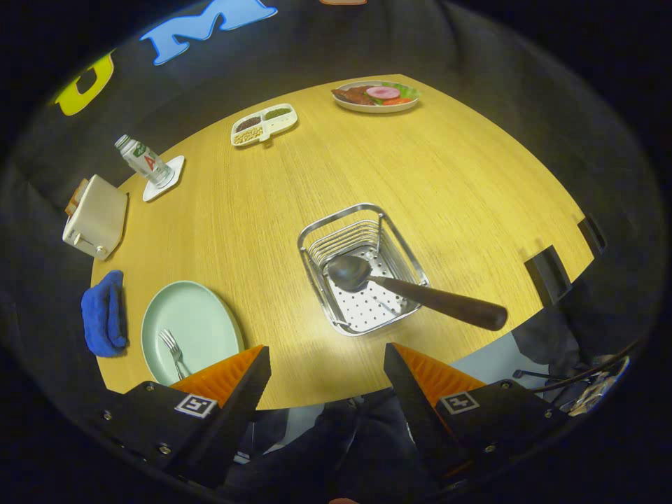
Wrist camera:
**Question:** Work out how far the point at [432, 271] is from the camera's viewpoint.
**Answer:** 24.2 centimeters

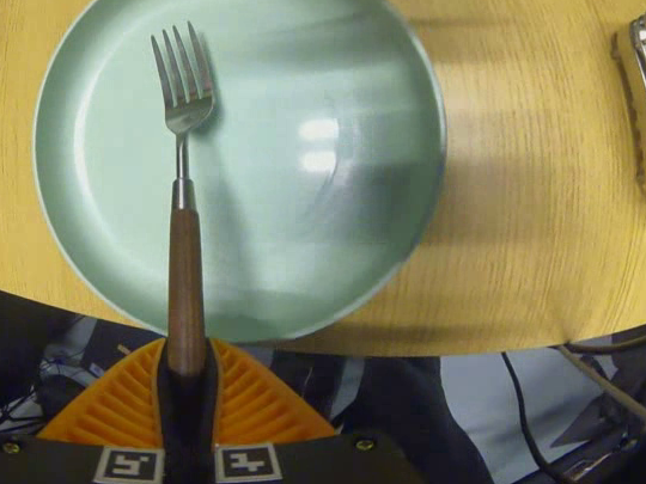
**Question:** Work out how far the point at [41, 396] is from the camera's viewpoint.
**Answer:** 90.3 centimeters

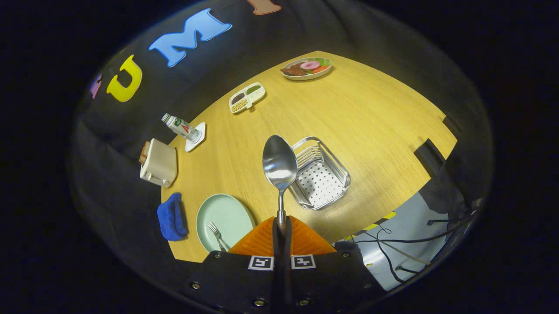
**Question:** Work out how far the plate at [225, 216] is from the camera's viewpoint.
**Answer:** 31.0 centimeters

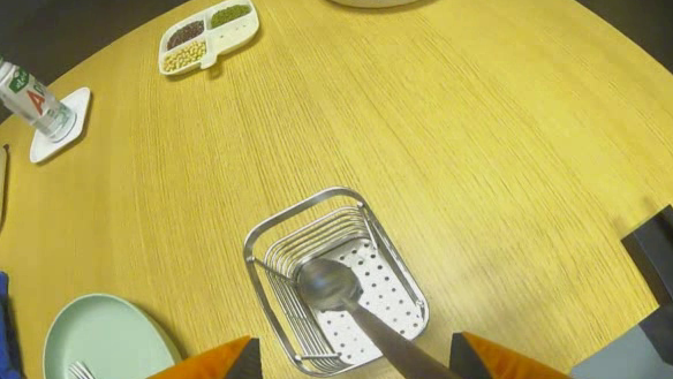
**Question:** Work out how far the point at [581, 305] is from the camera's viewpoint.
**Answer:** 21.9 centimeters

